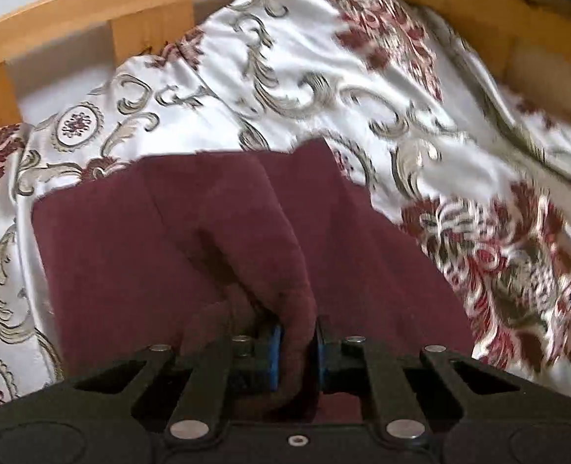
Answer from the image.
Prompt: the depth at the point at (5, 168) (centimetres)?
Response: about 31.4 cm

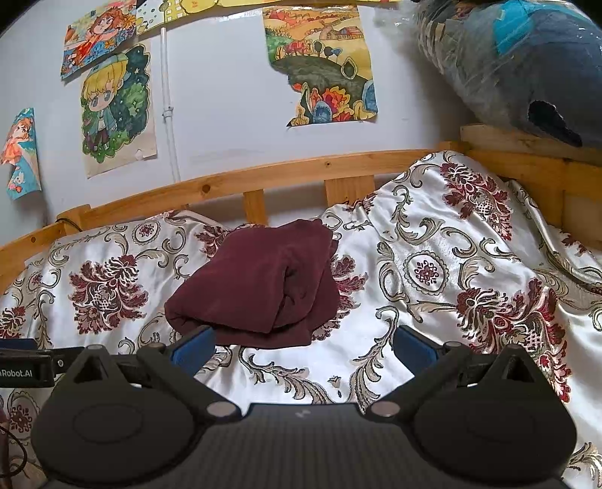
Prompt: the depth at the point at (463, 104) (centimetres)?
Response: about 63.2 cm

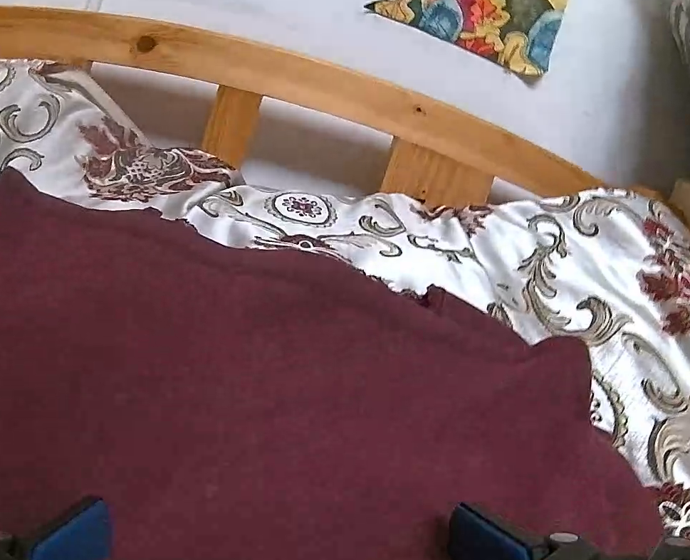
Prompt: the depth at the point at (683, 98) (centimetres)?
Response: about 64.7 cm

